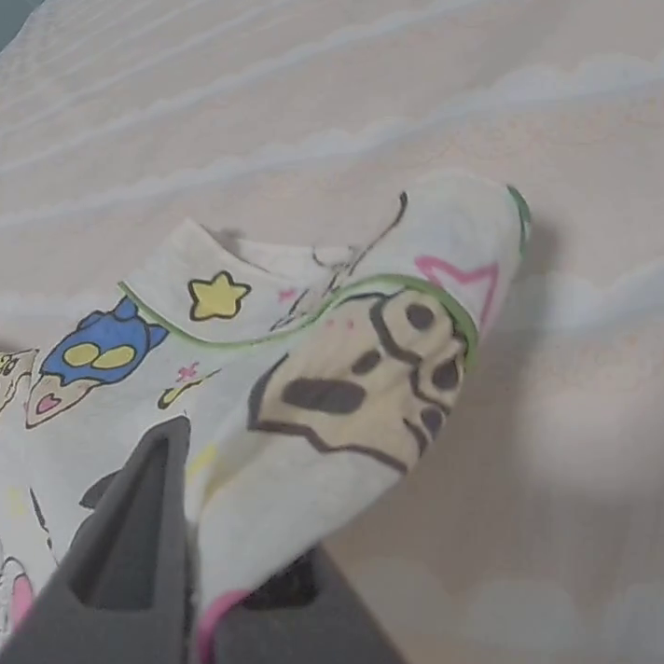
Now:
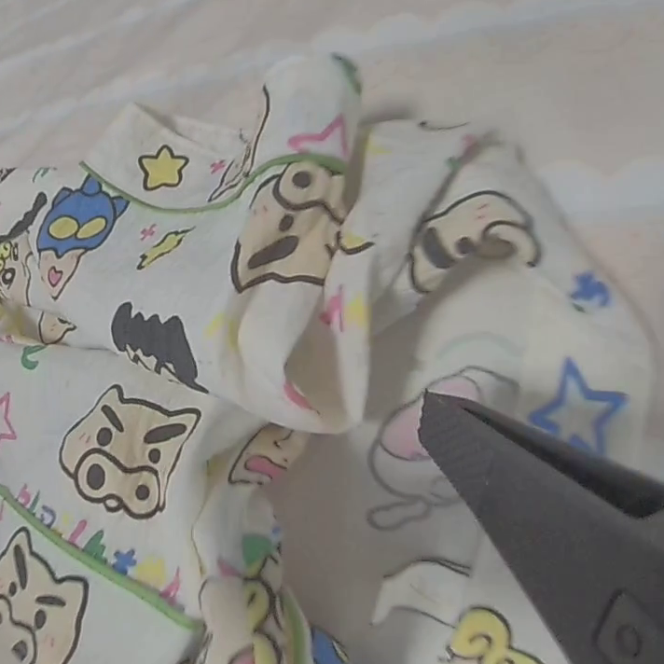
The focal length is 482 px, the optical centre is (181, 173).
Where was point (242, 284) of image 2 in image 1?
moved
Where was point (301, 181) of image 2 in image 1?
moved
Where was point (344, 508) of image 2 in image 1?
out of view
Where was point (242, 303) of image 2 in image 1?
moved
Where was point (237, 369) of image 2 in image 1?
moved
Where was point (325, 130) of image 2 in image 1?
moved
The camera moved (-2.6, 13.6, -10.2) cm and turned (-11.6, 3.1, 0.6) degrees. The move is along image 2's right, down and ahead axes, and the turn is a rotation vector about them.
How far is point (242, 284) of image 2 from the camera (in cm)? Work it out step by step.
Same point in image 1: it moved, so can't triangulate
Estimated depth ≈ 11.4 cm
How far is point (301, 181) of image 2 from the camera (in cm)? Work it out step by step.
Same point in image 1: it moved, so can't triangulate
Estimated depth ≈ 12.3 cm
